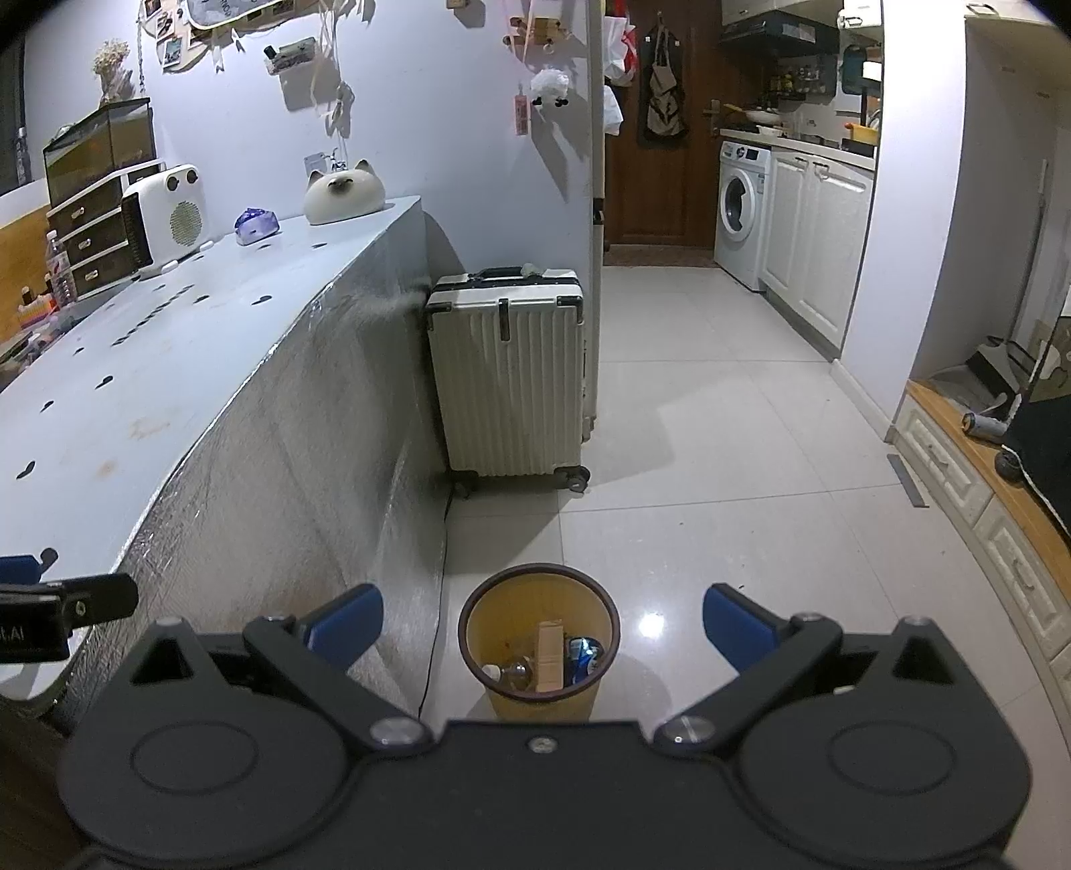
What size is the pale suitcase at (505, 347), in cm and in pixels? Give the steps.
True size ~ 51.6 cm
Endpoints: (503, 269), (509, 475)
Size in the image = sqrt((509 - 503)**2 + (475 - 269)**2) = 206 px
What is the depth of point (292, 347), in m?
0.43
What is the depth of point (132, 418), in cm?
32.3
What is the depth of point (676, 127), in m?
2.53
